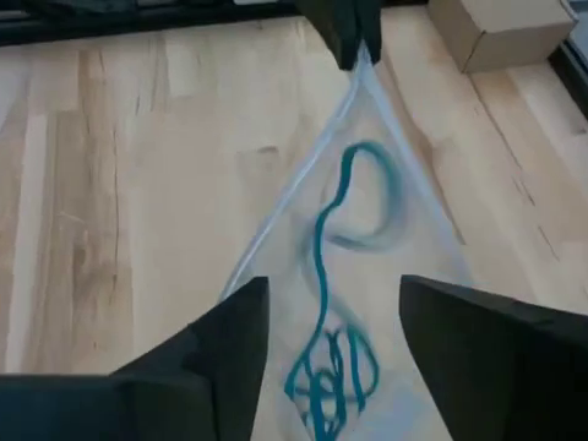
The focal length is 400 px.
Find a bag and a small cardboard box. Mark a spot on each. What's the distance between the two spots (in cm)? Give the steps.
Bag: at (357, 230), depth ≈ 33.1 cm
Small cardboard box: at (500, 32), depth ≈ 38.1 cm
Offset in the image plane ≈ 24.1 cm
Depth offset = 38.1 - 33.1 = 5.0 cm
Total distance = sqrt(offset in the image plane^2 + depth offset^2) = sqrt(24.1^2 + 5.0^2) = 24.6 cm
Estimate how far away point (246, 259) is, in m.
0.315
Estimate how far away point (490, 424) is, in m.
0.061
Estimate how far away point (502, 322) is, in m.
0.069
